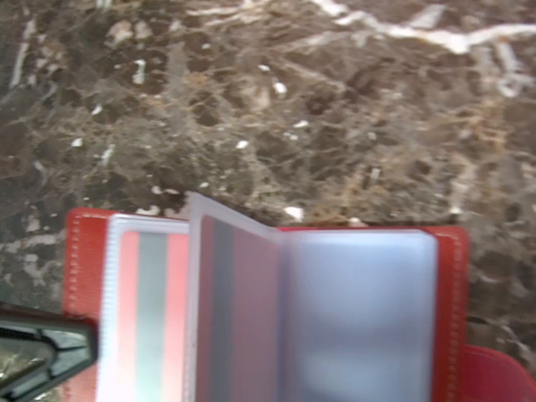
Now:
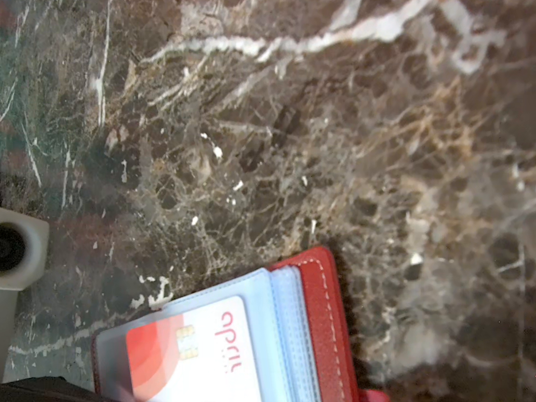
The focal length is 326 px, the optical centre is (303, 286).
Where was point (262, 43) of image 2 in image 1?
[343, 8]
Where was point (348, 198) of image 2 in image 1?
[408, 158]
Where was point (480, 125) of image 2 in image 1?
[511, 132]
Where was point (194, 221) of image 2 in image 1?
[241, 144]
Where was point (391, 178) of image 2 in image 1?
[445, 151]
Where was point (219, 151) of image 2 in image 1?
[281, 87]
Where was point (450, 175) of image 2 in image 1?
[487, 159]
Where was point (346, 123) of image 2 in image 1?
[415, 101]
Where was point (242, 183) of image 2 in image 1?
[305, 123]
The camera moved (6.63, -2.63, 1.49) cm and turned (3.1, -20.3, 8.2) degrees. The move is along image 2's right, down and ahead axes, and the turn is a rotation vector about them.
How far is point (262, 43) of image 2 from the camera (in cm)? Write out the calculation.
Match in image 1: (343, 8)
Lens distortion: small, but non-square pixels can throw off triangulation
Depth by eye ~ 12.0 cm
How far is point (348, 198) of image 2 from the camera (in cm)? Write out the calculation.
Match in image 1: (408, 158)
Lens distortion: small, but non-square pixels can throw off triangulation
Depth by eye ~ 9.8 cm
